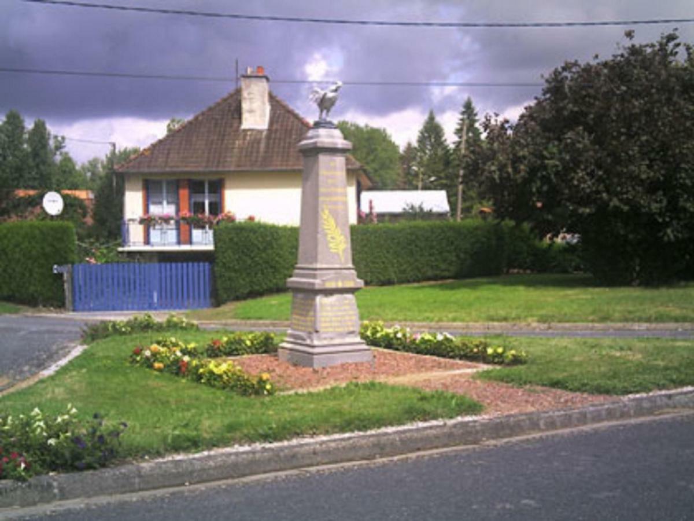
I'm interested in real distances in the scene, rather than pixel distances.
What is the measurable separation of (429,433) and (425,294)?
17.4 metres

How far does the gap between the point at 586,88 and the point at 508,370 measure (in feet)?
52.2

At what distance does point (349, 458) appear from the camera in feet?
22.4

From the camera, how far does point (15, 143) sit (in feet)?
260

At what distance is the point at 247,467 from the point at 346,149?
558 cm

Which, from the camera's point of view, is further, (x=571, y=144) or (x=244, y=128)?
(x=244, y=128)

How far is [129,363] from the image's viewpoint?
37.2ft

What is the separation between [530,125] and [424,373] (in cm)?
1572

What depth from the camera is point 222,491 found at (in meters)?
6.05

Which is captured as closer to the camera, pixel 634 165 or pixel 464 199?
pixel 634 165

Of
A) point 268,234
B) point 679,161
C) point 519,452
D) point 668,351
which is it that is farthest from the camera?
point 268,234

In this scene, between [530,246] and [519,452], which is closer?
[519,452]

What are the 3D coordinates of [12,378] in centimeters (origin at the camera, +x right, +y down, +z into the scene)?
(-463, 164, 1126)

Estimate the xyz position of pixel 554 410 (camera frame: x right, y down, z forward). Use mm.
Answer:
(2047, 1472, 8008)

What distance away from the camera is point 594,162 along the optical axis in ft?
74.1

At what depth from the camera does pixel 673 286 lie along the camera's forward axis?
23.4 meters

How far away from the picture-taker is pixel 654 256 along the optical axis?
79.0ft

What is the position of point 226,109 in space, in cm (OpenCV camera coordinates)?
(-535, -668, 3606)

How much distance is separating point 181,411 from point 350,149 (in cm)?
449

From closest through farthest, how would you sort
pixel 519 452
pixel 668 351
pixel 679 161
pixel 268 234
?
pixel 519 452 < pixel 668 351 < pixel 679 161 < pixel 268 234

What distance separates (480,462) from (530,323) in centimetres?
1179

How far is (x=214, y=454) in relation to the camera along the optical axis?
6.43 m

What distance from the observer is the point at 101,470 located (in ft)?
19.9
